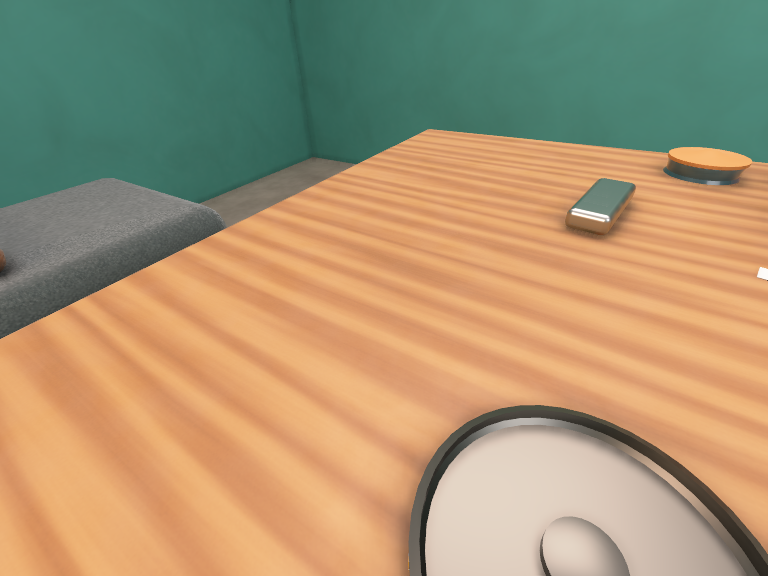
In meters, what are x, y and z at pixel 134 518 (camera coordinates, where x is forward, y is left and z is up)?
(0.195, 0.137, -0.127)

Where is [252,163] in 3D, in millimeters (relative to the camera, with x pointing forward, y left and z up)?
(2754, 1021, 966)

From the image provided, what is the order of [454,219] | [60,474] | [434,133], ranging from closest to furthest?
[60,474], [454,219], [434,133]

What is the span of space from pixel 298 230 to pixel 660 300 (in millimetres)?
402

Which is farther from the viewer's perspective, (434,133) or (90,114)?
(90,114)

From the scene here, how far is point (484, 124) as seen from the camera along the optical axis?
7.664 feet

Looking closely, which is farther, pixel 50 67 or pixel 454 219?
pixel 50 67

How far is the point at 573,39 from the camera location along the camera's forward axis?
187.8 cm

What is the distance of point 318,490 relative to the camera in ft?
0.67

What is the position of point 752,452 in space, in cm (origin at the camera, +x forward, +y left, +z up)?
(21.1, -21.9, -9.8)

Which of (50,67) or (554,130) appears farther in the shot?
(554,130)

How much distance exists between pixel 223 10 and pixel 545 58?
1995 mm

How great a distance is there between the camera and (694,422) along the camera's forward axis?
22.8 cm

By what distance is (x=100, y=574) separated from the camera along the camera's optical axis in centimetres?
17.5

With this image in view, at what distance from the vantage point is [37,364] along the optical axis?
291mm

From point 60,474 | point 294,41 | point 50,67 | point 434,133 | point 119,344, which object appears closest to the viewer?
point 60,474

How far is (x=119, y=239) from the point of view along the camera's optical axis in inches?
46.16

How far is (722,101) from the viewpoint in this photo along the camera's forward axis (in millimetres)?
1705

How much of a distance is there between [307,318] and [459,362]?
14.1 centimetres

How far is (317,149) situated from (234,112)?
0.84m

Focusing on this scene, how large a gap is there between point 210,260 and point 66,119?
6.889 ft

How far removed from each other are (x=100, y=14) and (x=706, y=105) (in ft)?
9.94

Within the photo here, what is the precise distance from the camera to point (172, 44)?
6.774 ft
